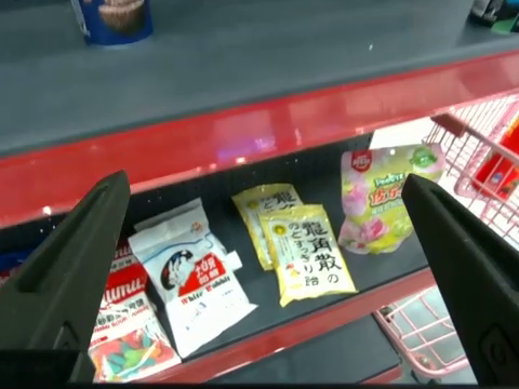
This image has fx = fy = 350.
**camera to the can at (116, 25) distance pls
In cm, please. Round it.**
about 31 cm

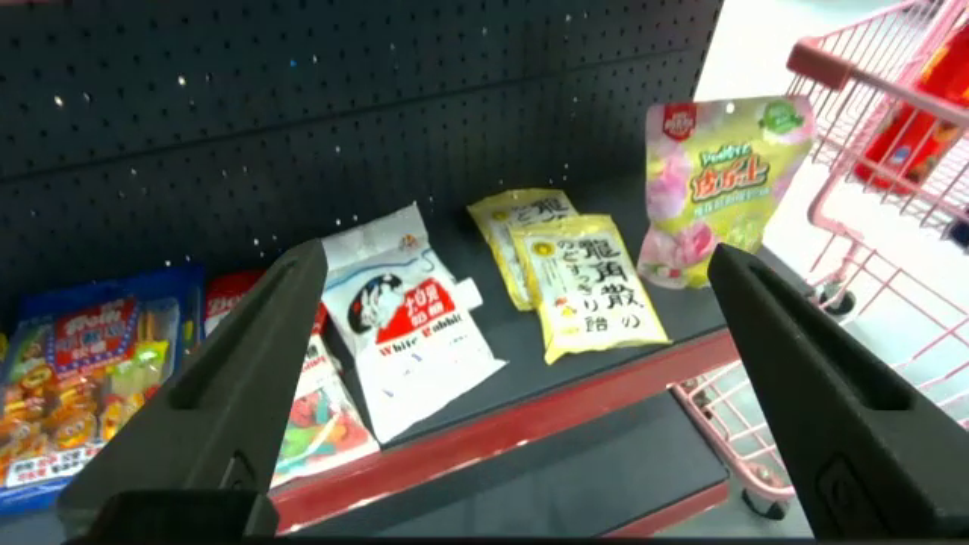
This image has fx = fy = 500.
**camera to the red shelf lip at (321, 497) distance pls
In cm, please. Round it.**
about 43 cm

